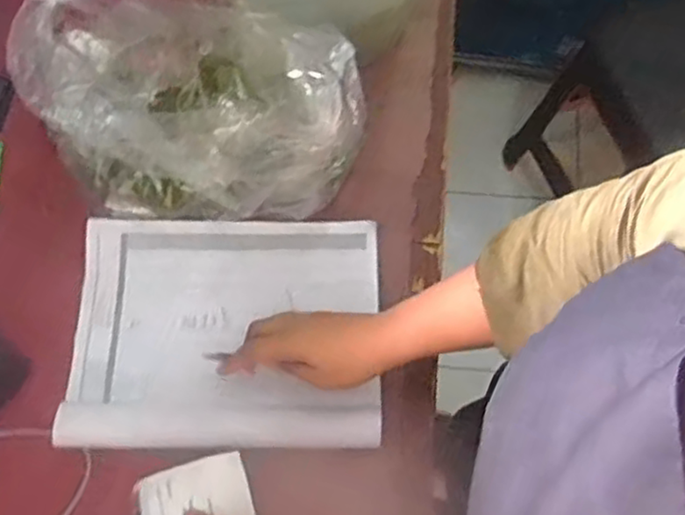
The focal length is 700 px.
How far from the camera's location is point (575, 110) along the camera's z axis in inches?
57.16

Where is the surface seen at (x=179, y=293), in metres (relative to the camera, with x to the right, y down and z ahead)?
(-0.163, 0.036, 0.698)

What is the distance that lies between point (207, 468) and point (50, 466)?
175 millimetres

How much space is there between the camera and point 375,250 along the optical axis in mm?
715

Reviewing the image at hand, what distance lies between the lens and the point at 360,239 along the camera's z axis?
0.720 m

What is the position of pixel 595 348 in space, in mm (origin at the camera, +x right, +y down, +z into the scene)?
(123, 44, 342)

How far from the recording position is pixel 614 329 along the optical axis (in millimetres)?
338

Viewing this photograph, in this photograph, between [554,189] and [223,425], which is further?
[554,189]

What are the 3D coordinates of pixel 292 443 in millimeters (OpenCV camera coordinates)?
(-46, 171, 643)

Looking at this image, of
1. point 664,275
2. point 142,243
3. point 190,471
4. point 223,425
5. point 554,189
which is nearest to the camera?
point 664,275

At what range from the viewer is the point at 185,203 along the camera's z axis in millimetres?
715

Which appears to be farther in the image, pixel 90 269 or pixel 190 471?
pixel 90 269

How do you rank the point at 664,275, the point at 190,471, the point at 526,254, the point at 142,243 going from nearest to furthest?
the point at 664,275
the point at 526,254
the point at 190,471
the point at 142,243

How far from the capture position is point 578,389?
1.108ft

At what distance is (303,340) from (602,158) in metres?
1.053

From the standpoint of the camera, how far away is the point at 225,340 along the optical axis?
68.5 centimetres

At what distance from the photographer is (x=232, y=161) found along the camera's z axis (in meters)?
0.694

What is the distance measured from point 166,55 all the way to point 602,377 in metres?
0.541

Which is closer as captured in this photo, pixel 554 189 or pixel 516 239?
pixel 516 239

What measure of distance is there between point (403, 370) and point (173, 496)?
0.225m

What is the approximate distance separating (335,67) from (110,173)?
0.830ft

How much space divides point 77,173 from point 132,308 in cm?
14.7

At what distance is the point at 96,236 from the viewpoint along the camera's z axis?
706 mm
